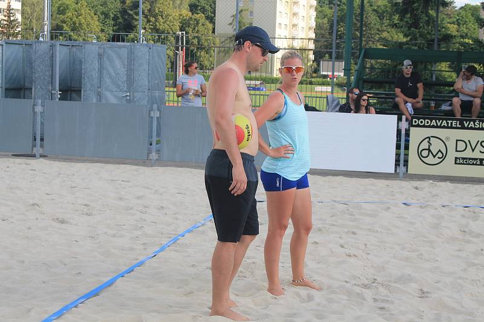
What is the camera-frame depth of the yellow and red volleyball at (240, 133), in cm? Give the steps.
Edges: (218, 140), (244, 115)
Physical size parallel to the image plane ≈ 21.6 cm
Size in pixels = √((244 − 218)² + (140 − 115)²) = 36 px
Focal length ≈ 690 px
Distance = focal length × physical size ÷ size in pixels = 690 × 21.6 ÷ 36 = 414.0 cm
